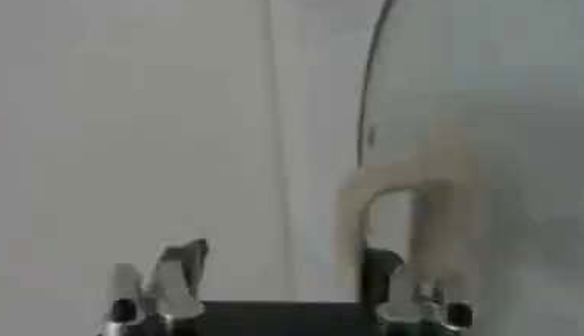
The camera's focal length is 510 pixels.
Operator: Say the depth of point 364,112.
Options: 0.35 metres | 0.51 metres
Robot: 0.35 metres
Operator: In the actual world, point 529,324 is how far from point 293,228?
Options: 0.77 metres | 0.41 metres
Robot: 0.41 metres
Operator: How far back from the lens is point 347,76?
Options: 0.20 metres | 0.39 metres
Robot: 0.39 metres
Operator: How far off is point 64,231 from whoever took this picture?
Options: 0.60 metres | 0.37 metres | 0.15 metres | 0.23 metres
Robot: 0.60 metres
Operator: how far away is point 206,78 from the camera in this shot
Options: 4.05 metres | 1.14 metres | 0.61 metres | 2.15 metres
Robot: 0.61 metres
